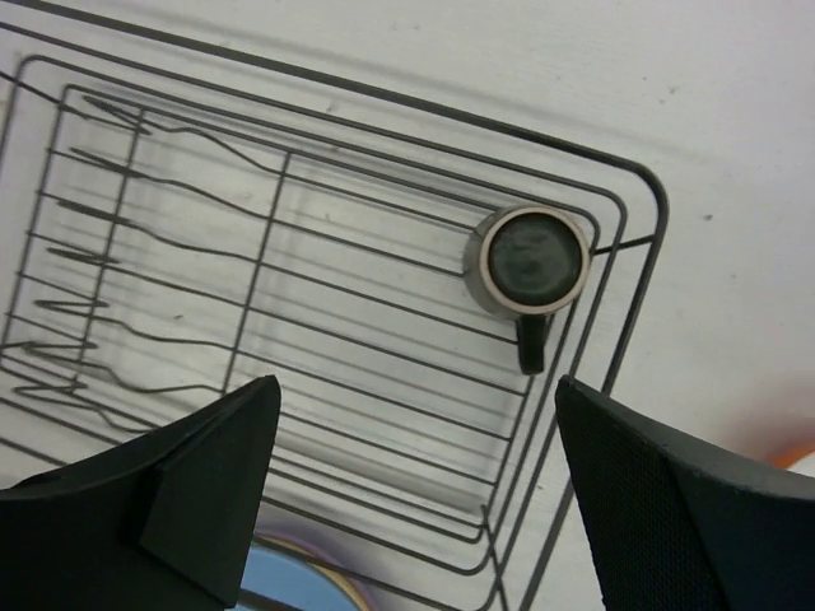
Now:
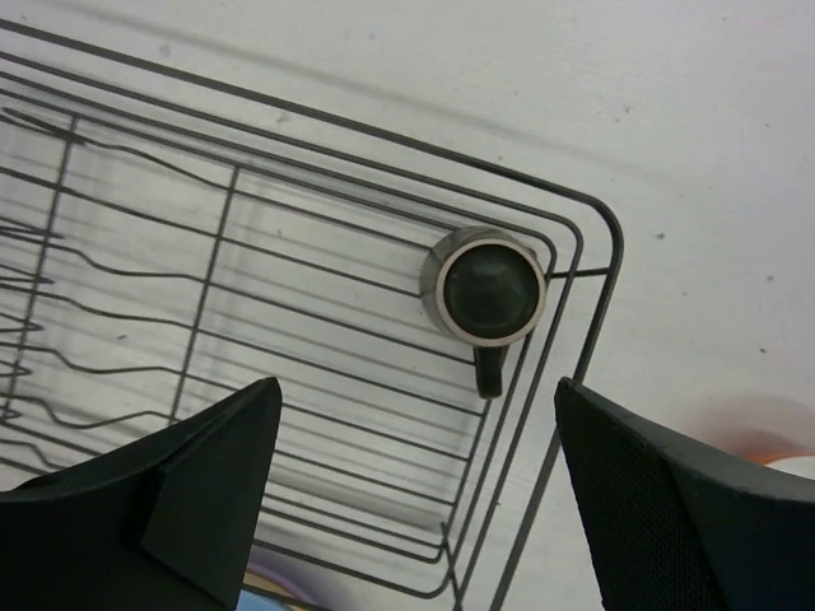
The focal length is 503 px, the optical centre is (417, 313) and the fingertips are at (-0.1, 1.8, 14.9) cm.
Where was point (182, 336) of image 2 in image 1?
[234, 315]
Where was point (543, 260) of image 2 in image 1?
[586, 232]
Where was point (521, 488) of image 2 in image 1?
[559, 470]
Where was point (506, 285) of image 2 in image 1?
[549, 252]
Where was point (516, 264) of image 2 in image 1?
[559, 231]
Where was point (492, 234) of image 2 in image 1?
[536, 206]
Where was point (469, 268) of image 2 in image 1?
[512, 236]
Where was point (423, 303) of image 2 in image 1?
[466, 283]
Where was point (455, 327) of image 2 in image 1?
[498, 295]
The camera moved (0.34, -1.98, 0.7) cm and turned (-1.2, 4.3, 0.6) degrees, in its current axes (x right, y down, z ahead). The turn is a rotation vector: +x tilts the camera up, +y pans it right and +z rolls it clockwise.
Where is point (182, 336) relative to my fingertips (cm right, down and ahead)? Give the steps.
Match in image 1: (234, 315)
Lens distortion: small
With the camera's turn undone = (234, 315) rotated by (1.2, -4.3, -0.6) degrees = (190, 307)
Shift in y = 307 - 336 = -29 px
Pixels from centre = 307 - 313 = -6 px
Depth = (focal length * move down - pixels from centre * move ahead) / shift = (503 * (-1.98) - (-6) * 0.7) / (-29) = (-995.94 - (-4.2)) / (-29) = -991.74 / (-29) = 34.2 cm
Right of the camera = (x - centre x) * depth / focal length = (182 - 417) * 34.2 / 503 = -16.0 cm
Down from the camera = (y - centre y) * depth / focal length = (336 - 313) * 34.2 / 503 = 1.6 cm
From the fingertips = (right, down, depth) - fingertips = (-16.0, 1.6, 34.2) - (-0.1, 1.8, 14.9) = (-15.9, -0.2, 19.3) cm
Between the fingers? no
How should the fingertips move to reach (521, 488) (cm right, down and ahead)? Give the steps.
Match in image 1: (559, 470)
Lens distortion: small
With the camera's turn undone = (559, 470) rotated by (1.2, -4.3, -0.6) degrees = (520, 455)
Shift in y = 455 - 488 = -33 px
Pixels from centre = 455 - 313 = 142 px
Depth = (focal length * move down - pixels from centre * move ahead) / shift = (503 * (-1.98) - 142 * 0.7) / (-33) = (-995.94 - 99.4) / (-33) = -1095.34 / (-33) = 33.2 cm
Right of the camera = (x - centre x) * depth / focal length = (521 - 417) * 33.2 / 503 = 6.9 cm
Down from the camera = (y - centre y) * depth / focal length = (488 - 313) * 33.2 / 503 = 11.6 cm
From the fingertips = (right, down, depth) - fingertips = (6.9, 11.6, 33.2) - (-0.1, 1.8, 14.9) = (7.0, 9.8, 18.3) cm
Between the fingers? no
